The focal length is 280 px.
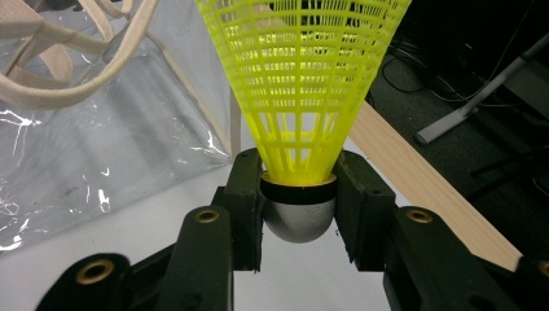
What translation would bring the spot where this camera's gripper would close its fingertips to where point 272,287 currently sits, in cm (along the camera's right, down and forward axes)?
(-1.0, 11.0, 13.5)

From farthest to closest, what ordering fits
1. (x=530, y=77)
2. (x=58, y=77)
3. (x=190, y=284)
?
(x=530, y=77), (x=58, y=77), (x=190, y=284)

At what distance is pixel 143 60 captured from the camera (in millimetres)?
369

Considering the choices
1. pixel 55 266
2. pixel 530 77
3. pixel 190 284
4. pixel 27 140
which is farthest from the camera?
pixel 530 77

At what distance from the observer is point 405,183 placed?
367 mm

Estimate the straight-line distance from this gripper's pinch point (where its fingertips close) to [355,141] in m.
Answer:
0.295

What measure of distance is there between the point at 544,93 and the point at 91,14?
1529 millimetres

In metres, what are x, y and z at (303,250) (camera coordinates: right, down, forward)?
(0.029, 0.092, 0.271)

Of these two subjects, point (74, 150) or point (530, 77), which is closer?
point (74, 150)

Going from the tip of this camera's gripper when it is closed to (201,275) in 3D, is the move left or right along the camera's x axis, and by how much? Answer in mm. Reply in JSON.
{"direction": "left", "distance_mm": 22}

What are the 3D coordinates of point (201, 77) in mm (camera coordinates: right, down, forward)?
(-95, -102, 367)

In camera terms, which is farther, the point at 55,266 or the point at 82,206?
the point at 82,206

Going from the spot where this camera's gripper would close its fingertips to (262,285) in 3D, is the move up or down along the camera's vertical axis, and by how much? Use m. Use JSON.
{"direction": "down", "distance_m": 0.108}

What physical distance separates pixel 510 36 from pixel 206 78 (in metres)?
1.545

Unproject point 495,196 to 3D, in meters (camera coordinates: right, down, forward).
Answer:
(0.937, 0.175, 1.182)

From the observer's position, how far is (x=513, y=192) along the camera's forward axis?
1.209m

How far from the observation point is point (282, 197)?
84 millimetres

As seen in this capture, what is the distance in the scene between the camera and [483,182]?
1217 millimetres

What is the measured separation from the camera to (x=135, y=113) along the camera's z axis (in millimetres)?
321

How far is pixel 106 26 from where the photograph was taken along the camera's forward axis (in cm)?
20.8

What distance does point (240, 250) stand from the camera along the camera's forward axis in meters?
0.075

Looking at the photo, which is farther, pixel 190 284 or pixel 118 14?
pixel 118 14

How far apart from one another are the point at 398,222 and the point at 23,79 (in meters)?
0.212

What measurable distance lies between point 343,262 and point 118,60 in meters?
0.249

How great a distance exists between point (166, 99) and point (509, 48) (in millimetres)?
1596

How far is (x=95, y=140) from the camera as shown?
0.961 feet

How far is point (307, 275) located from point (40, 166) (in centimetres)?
27.3
